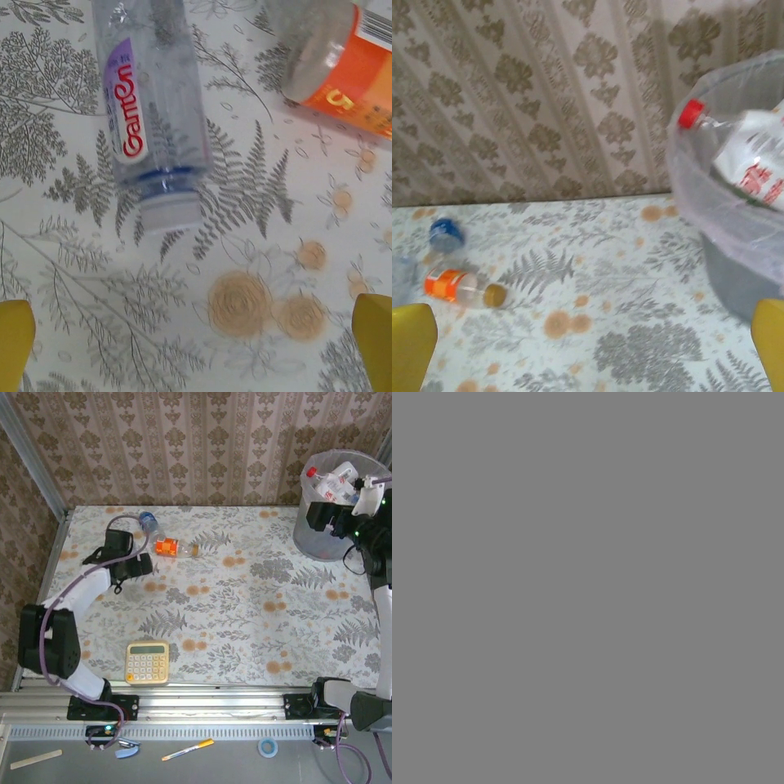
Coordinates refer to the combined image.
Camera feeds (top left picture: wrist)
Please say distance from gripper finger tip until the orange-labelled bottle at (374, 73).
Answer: 15.6 centimeters
